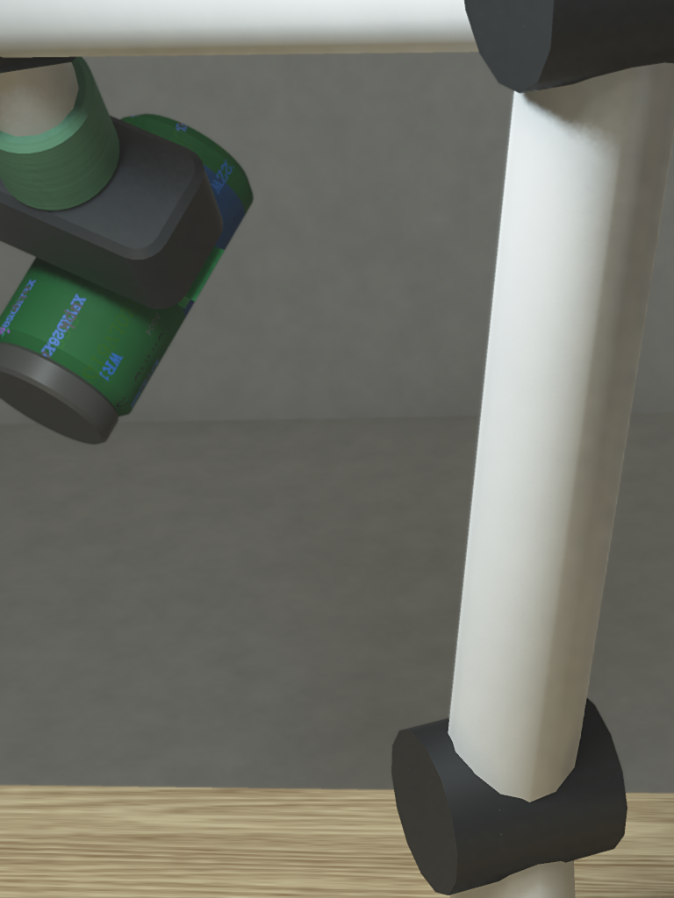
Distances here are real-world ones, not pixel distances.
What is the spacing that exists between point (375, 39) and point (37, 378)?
47.5 cm

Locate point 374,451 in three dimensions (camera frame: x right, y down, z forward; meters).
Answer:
(0.056, 0.003, 3.545)

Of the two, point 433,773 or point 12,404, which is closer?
point 433,773

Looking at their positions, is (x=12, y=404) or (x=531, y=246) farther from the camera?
(x=12, y=404)

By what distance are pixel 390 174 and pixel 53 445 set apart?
673 millimetres

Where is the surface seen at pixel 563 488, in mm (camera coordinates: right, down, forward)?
(64, 11, 662)

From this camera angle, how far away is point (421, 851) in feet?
2.538

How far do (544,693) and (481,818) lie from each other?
0.172 ft

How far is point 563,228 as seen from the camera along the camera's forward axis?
60.8 centimetres

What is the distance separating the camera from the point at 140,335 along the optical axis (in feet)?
3.676

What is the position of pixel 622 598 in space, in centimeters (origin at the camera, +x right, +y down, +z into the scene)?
(36.6, 19.2, 303.0)

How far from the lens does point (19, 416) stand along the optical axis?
3754 millimetres

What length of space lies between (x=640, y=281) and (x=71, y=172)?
427mm

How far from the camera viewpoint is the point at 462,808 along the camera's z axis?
739 millimetres

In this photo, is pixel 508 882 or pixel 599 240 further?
pixel 508 882

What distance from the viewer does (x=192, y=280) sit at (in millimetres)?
1069

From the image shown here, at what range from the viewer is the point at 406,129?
3.484 meters

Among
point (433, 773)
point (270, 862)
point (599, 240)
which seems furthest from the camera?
point (270, 862)

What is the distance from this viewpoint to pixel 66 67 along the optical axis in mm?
962

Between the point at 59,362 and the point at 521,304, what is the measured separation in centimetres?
50.9

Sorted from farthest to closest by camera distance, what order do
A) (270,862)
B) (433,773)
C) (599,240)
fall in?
(270,862)
(433,773)
(599,240)

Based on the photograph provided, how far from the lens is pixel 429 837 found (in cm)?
76.3

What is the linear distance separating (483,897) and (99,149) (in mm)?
392
